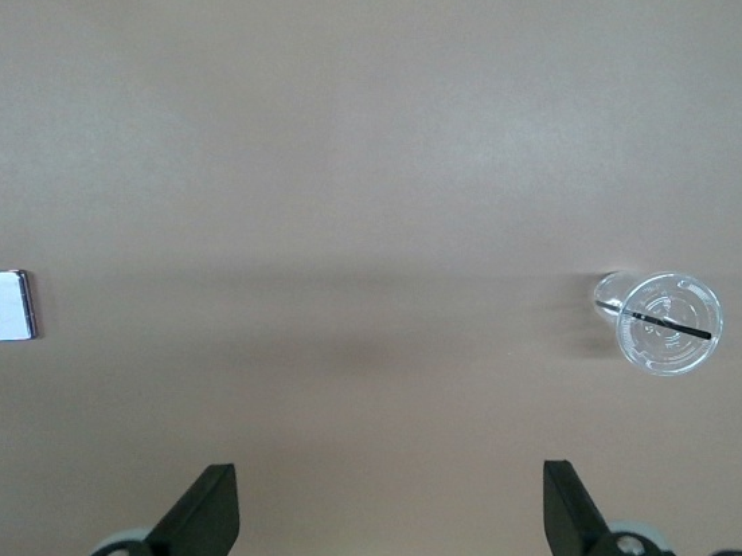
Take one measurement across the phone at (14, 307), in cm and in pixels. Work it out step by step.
True span ≈ 8.7 cm
Endpoints: (14, 270), (14, 340)
Apparent span = 340 - 270 = 70 px
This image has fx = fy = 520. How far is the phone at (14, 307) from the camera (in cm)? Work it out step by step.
Depth = focal length · true span / apparent span = 520 · 8.7 / 70 = 64.6 cm
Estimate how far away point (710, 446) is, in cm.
64.3
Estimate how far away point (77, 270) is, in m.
0.632
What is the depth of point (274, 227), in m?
0.617
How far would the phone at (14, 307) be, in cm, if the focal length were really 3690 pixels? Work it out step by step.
Depth = focal length · true span / apparent span = 3690 · 8.7 / 70 = 458.6 cm
